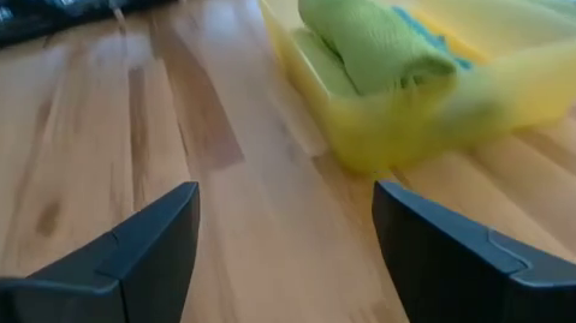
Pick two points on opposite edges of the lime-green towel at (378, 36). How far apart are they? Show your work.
Actual size ≈ 5.2 cm
Opposite edges: (348, 74), (396, 14)
Apparent size = √((396 − 348)² + (74 − 14)²) = 77 px
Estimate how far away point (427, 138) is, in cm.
25.0
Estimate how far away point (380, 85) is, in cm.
24.1
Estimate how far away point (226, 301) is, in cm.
20.6
